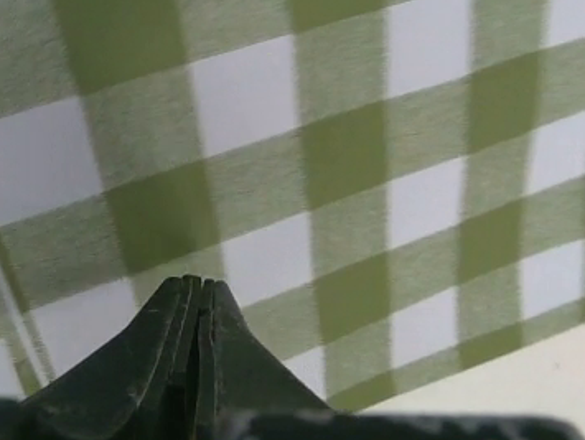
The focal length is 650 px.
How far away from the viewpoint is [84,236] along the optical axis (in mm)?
146

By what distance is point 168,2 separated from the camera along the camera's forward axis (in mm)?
130

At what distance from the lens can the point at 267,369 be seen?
90mm

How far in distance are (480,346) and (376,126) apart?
105mm

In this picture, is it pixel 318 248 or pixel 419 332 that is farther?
pixel 419 332

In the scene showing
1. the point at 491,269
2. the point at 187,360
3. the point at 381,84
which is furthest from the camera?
the point at 491,269

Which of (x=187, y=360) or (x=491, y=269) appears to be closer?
(x=187, y=360)

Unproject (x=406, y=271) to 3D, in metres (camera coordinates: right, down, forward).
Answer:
(0.033, 0.015, 0.198)

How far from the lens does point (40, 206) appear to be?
0.452 feet

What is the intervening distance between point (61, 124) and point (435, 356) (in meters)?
0.151

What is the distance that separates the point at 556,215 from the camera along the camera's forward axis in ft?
0.707

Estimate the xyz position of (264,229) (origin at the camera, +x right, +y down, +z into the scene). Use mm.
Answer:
(-8, 3, 168)

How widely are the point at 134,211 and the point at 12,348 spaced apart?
0.152 feet

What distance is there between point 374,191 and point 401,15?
0.153 ft

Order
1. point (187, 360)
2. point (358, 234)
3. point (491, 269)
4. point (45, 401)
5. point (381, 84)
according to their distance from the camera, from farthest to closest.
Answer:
point (491, 269) → point (358, 234) → point (381, 84) → point (187, 360) → point (45, 401)

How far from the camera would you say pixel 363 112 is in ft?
0.539

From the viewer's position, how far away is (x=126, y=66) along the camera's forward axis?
0.434 feet

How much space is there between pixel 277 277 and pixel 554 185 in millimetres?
94

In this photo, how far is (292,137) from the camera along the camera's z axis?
159 millimetres

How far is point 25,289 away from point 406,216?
10.5 centimetres

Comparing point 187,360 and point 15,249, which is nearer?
point 187,360

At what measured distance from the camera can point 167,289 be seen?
12.9cm

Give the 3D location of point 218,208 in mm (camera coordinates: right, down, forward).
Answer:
(-19, -3, 159)
